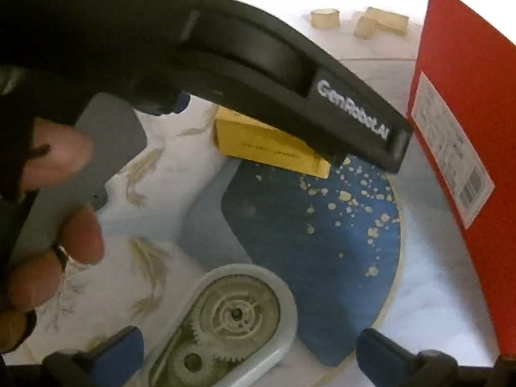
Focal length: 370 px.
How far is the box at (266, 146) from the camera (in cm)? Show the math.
Actual size: about 7.2 cm
Edge pixels: (214, 127), (329, 170)
Size in the image = sqrt((329 - 214)^2 + (170 - 127)^2) = 123 px
Depth = focal length * actual size / size in the image = 370 * 7.2 / 123 = 21.7 cm
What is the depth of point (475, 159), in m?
0.16
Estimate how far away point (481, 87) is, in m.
0.14
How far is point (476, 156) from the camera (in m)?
0.16
